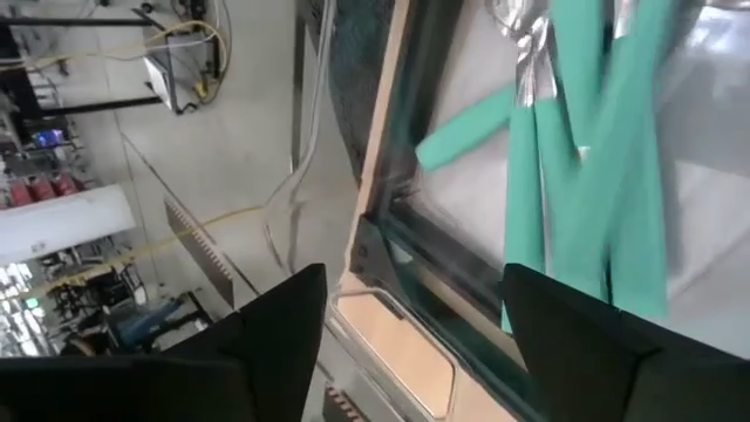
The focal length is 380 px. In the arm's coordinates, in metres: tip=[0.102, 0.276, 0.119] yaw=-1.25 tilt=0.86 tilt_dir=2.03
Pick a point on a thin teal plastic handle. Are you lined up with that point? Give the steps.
Thin teal plastic handle: pixel (577, 40)
Going straight down, the gripper lands at: (572, 192)
Gap right in the image: about -0.011 m
Gap up in the image: about 0.062 m
Image right, in the arm's axes = (cos(yaw), sin(yaw)) = (cos(-1.25), sin(-1.25)) = (0.315, -0.949)
Image up, in the arm's axes = (-sin(yaw), cos(yaw)) = (0.949, 0.315)
Move = gap right * image right + gap up * image up = -0.011 * (0.315, -0.949) + 0.062 * (0.949, 0.315) = (0.055, 0.030) m
New position = tip + move = (0.102, 0.276) + (0.055, 0.030) = (0.157, 0.306) m
Length of the move = sqrt(0.055^2 + 0.030^2) = 0.063 m
Lined up (within 0.02 m)? 0.063 >= 0.02, so no
